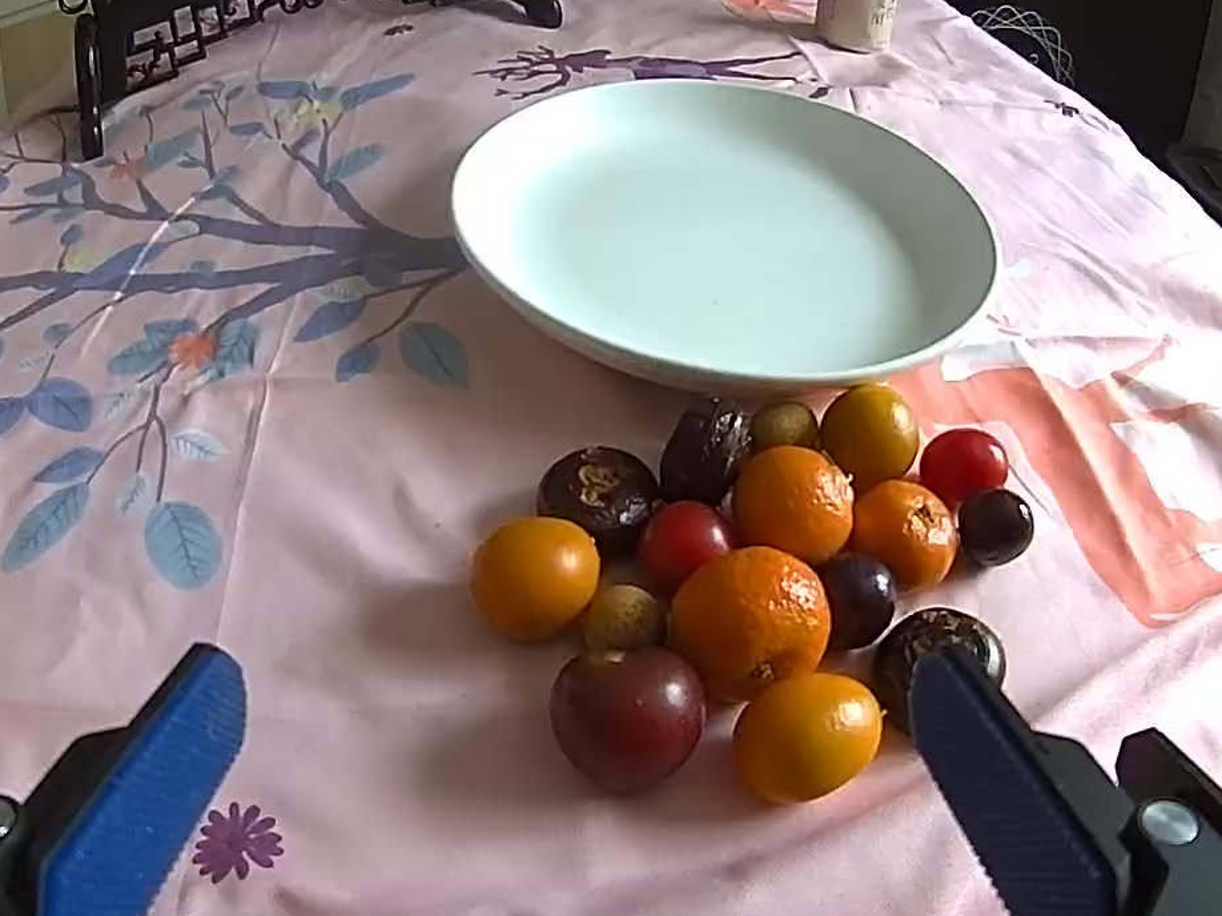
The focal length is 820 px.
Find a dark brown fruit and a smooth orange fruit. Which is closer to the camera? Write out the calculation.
Dark brown fruit: at (606, 491), depth ~ 25.9 cm
Smooth orange fruit: at (746, 618), depth ~ 21.2 cm
Compare the depths: 21.2 < 25.9
Closer: smooth orange fruit
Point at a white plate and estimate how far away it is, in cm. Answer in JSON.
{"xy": [702, 233], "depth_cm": 38.6}
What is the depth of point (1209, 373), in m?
0.324
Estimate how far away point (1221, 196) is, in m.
1.067
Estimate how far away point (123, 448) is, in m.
0.296
